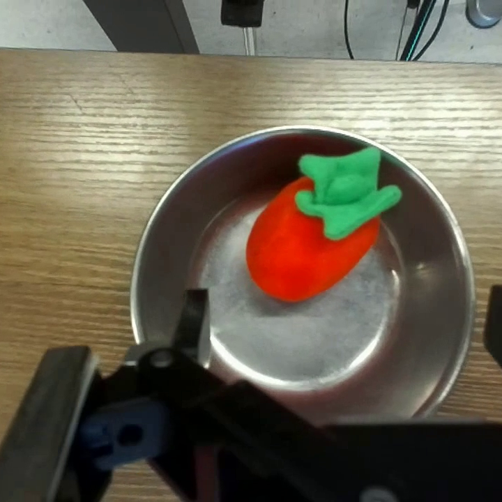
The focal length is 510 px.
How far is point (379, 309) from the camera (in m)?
0.23
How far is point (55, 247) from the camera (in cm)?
23.7
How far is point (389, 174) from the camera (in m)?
0.19
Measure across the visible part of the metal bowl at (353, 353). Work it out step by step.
True size ≈ 12.1 cm
Edges: (161, 198), (469, 339)
Apparent size = sqrt((469 - 161)^2 + (339 - 198)^2) = 339 px
